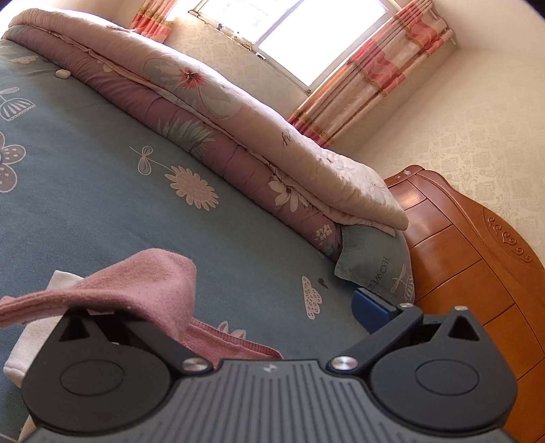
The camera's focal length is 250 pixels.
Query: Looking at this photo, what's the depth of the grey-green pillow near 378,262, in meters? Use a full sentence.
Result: As far as I can tell, the grey-green pillow near 378,262 is 0.777 m from the camera.
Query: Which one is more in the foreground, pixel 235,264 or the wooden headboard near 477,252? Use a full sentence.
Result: In this photo, of pixel 235,264 and the wooden headboard near 477,252, the one closer to the camera is pixel 235,264.
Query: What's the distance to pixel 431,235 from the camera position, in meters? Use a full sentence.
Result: From the viewpoint of this photo, pixel 431,235 is 1.034 m away.
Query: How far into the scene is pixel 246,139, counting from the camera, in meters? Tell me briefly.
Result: The distance between the lens and pixel 246,139 is 0.694 m.
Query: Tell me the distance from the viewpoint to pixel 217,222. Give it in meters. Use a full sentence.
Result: In this image, the depth of pixel 217,222 is roughly 0.575 m.
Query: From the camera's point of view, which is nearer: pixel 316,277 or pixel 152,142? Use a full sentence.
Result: Of pixel 316,277 and pixel 152,142, the lower depth value goes to pixel 152,142.
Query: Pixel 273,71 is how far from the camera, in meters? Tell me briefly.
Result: Measured from the camera, pixel 273,71 is 1.915 m away.
